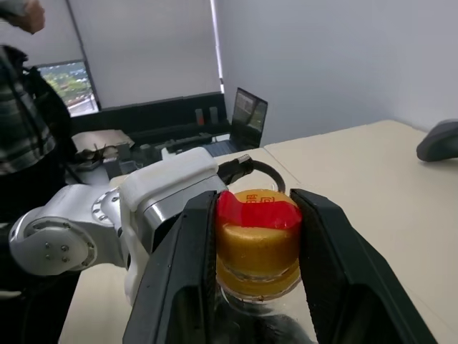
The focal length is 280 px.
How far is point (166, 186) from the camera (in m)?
0.118
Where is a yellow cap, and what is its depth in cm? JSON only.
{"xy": [258, 247], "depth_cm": 7.9}
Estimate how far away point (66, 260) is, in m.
0.219
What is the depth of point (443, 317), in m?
0.276
